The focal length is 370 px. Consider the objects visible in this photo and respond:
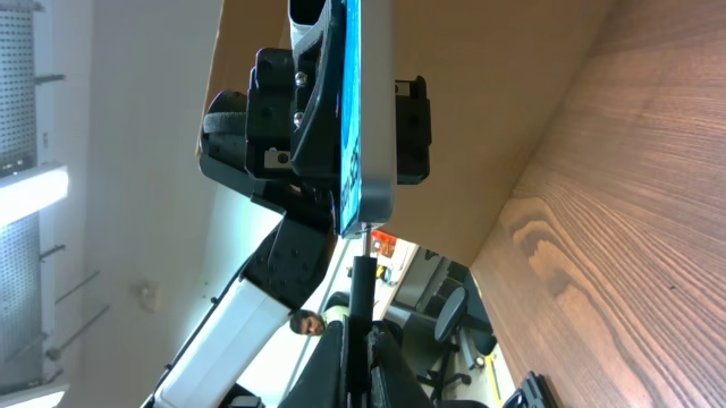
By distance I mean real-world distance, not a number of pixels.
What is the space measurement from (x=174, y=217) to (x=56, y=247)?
2.186ft

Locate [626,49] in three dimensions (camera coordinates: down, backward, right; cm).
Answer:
(-24.8, -58.5, 43.0)

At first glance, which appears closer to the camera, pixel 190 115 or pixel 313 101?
pixel 313 101

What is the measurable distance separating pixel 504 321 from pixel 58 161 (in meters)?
2.45

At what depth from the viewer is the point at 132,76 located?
212.8cm

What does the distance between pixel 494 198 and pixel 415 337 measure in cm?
188.2

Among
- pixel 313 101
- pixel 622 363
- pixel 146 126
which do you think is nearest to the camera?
pixel 313 101

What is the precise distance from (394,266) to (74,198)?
6.525ft

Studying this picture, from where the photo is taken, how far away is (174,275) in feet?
8.28

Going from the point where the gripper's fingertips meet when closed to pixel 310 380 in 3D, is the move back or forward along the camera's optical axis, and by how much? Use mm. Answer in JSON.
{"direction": "back", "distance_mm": 31}

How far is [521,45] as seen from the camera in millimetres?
699

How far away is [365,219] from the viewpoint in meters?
0.08

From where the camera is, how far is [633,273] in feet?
1.37

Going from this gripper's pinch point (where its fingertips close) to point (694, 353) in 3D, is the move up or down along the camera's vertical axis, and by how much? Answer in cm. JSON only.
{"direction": "down", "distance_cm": 9.8}

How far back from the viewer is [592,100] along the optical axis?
2.065 ft

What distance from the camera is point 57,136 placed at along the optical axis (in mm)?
2009

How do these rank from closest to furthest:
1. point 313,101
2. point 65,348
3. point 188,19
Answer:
point 313,101 → point 188,19 → point 65,348

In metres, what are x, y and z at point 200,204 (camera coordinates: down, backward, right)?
(0.009, -2.362, -1.025)

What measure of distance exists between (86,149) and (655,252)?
8.944 feet

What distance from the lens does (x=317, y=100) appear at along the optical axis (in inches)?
5.77

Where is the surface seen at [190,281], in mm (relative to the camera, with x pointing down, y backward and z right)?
(544, -2537, -1174)

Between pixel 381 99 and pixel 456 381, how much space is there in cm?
256.1

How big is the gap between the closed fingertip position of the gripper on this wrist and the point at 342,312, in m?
2.38

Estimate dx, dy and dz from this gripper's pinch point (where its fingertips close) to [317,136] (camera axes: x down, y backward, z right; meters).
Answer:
(-0.064, -0.067, -0.018)

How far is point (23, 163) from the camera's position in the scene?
73.45 inches

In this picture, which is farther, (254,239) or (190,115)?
(254,239)
